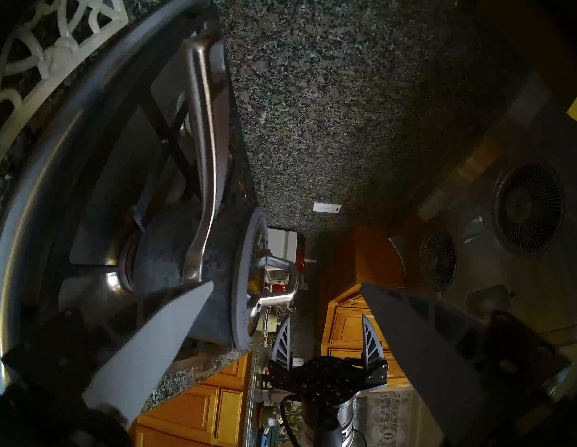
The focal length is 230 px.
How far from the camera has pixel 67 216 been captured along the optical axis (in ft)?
0.397

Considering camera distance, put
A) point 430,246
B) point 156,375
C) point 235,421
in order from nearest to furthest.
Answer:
point 156,375
point 430,246
point 235,421

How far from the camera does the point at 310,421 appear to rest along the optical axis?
0.250 m

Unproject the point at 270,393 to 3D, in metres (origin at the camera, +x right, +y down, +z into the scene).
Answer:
(-0.157, 1.479, 1.841)

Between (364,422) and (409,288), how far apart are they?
191.8 cm

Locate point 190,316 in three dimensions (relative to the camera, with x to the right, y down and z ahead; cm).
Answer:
(-4.5, 4.3, 10.0)

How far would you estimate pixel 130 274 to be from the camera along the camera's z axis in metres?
0.221

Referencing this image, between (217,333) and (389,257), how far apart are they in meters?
0.978

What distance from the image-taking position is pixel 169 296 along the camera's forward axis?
0.089 m

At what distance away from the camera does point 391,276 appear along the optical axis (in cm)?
97.7

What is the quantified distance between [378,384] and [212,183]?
0.972ft

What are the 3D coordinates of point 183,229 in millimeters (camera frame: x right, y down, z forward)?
(-94, 5, 199)

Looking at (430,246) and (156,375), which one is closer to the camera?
(156,375)

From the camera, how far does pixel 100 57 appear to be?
5.75 inches

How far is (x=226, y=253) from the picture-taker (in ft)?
0.605

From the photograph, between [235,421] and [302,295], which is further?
[302,295]

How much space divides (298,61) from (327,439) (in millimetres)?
606

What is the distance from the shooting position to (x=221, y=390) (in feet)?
4.392

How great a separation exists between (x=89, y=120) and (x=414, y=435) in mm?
2983

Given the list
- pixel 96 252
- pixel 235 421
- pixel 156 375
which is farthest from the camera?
pixel 235 421

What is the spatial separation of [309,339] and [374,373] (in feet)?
6.538

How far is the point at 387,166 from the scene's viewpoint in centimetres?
69.0

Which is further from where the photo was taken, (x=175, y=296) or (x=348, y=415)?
(x=348, y=415)
